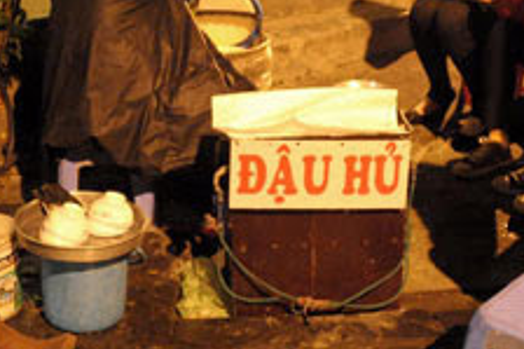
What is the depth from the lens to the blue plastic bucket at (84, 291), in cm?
381.1
